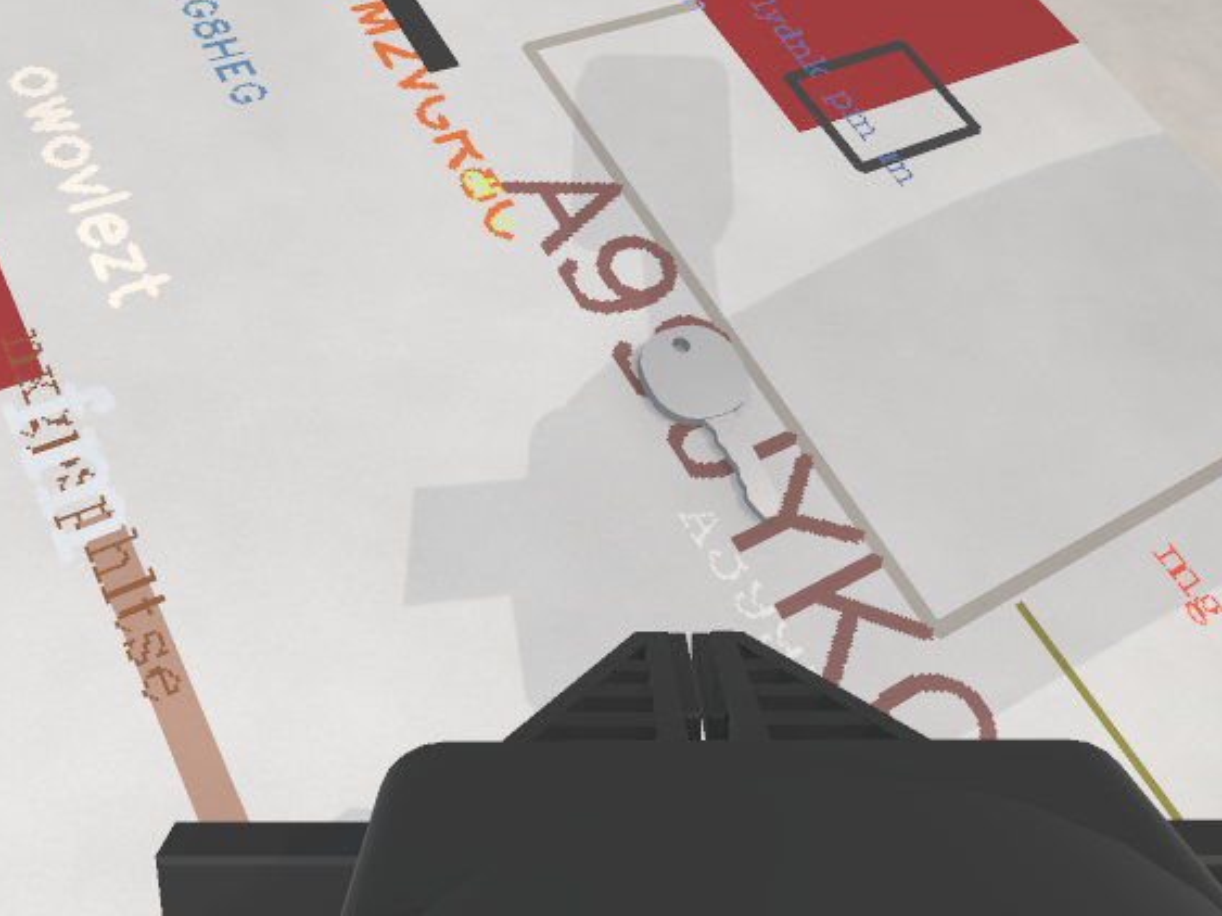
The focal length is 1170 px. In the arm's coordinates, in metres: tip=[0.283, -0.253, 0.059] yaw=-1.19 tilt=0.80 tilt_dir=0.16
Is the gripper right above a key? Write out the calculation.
Key: at (708, 400)
Where the gripper would land if lowered vertically: (588, 762)
Error right in the image ≈ 0.026 m
Error up in the image ≈ 0.076 m
Image right, in the arm's axes = (cos(yaw), sin(yaw)) = (cos(-1.19), sin(-1.19)) = (0.372, -0.928)
Image up, in the arm's axes = (-sin(yaw), cos(yaw)) = (0.928, 0.372)
Move = error right * image right + error up * image up = 0.026 * (0.372, -0.928) + 0.076 * (0.928, 0.372) = (0.080, 0.004) m
New position = tip + move = (0.283, -0.253) + (0.080, 0.004) = (0.363, -0.249) m
Length of the move = sqrt(0.080^2 + 0.004^2) = 0.080 m
Lined up (within 0.02 m)? 0.080 >= 0.02, so no
